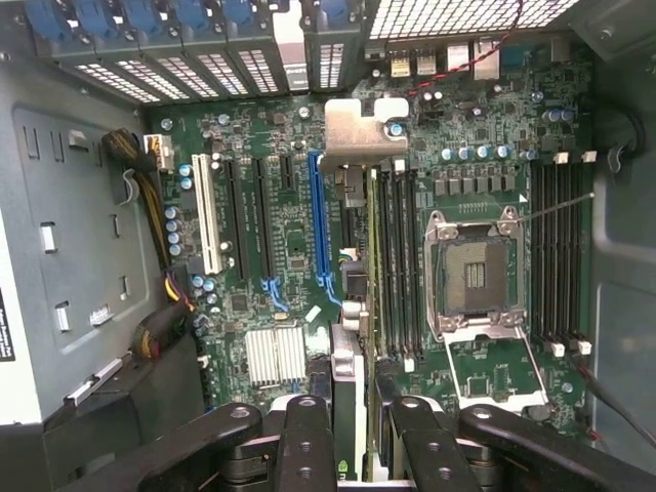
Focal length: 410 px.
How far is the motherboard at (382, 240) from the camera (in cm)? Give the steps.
Physical size ≈ 31.8 cm
Endpoints: (168, 240), (589, 240)
Apparent size = 589 - 168 = 421 px
Depth = focal length × physical size / apparent size = 410 × 31.8 / 421 = 31.0 cm
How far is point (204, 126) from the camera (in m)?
0.29
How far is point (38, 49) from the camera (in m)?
0.18
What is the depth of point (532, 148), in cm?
29.7
